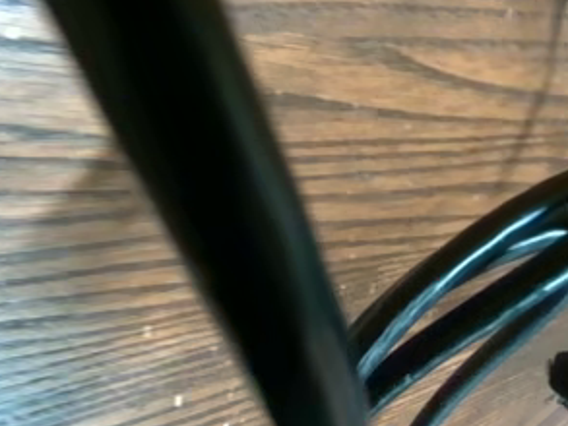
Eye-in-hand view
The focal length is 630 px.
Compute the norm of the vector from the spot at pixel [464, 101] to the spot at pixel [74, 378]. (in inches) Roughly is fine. approximately 5 in
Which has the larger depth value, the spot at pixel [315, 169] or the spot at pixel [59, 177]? the spot at pixel [315, 169]
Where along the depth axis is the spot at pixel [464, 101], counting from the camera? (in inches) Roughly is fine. approximately 7 in
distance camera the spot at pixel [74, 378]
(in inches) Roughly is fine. approximately 5 in
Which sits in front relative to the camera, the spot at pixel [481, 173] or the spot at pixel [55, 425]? the spot at pixel [55, 425]
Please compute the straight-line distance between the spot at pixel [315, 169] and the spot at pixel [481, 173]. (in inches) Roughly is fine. approximately 3 in
